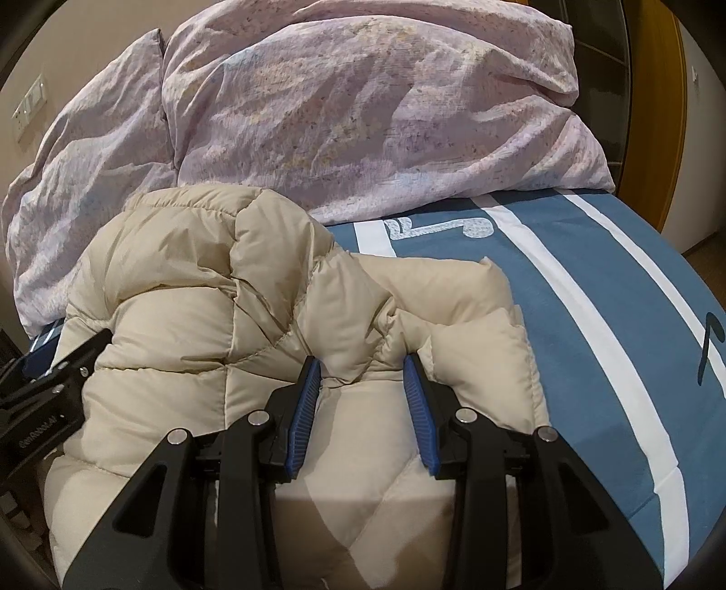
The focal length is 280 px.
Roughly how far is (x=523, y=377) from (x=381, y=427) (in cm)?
5.4

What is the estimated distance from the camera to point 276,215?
111mm

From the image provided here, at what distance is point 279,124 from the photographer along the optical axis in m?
0.219

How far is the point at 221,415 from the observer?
0.287ft

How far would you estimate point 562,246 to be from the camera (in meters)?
0.203

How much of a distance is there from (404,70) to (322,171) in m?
0.130

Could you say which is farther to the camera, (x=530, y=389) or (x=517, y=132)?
(x=517, y=132)

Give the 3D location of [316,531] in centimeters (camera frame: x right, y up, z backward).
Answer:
(-1.4, -7.4, -6.3)

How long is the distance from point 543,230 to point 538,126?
0.122 metres

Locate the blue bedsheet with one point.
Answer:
(604, 318)

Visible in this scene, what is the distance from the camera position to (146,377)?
0.275 ft

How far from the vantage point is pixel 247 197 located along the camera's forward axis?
0.366 feet

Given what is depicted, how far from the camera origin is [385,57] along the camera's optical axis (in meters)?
0.183

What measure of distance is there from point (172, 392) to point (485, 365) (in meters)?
0.116

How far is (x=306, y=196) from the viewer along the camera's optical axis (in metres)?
0.269

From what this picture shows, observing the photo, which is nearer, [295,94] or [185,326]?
[185,326]

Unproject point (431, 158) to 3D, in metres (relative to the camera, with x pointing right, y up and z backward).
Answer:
(0.067, 0.131, -0.240)

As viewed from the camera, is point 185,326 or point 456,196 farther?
point 456,196
